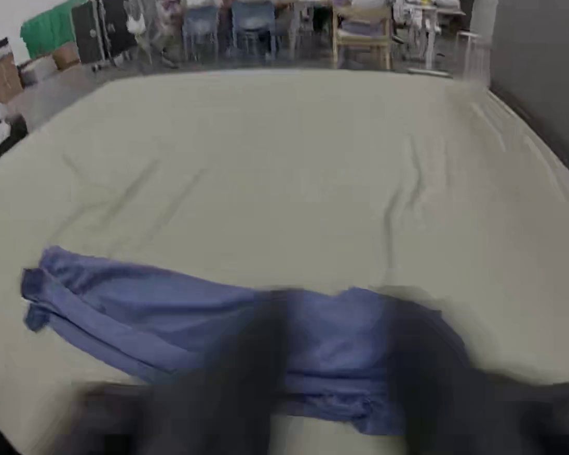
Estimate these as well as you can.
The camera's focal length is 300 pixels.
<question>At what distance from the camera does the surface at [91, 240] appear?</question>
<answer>around 50.8 centimeters</answer>
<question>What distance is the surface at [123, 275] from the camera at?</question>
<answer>around 41.6 centimeters</answer>
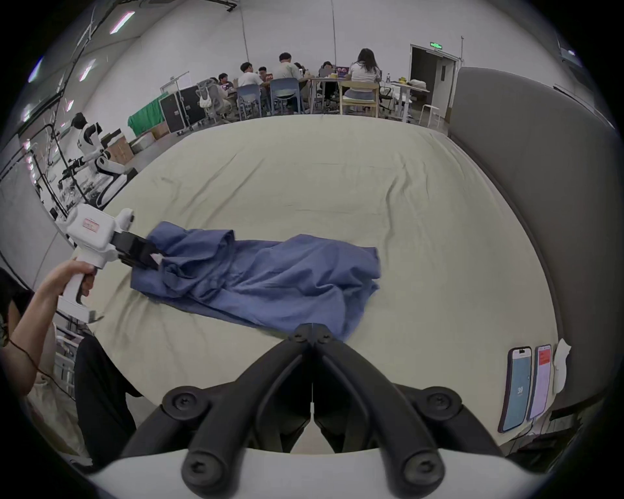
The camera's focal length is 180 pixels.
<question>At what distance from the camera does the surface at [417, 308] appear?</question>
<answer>around 24.6 centimeters</answer>
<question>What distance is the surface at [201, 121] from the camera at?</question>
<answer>around 406.3 centimeters</answer>
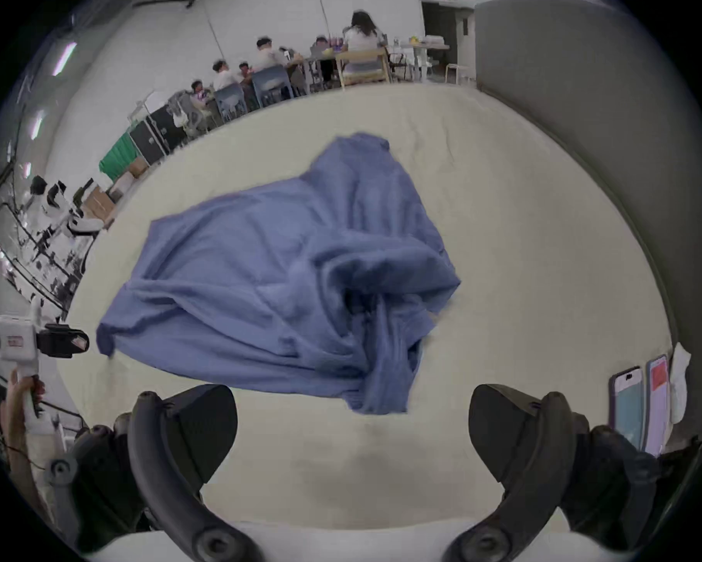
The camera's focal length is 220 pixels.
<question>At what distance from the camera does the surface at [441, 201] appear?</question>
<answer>around 26.9 centimeters</answer>
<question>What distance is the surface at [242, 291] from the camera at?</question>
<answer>around 22.3 centimeters</answer>
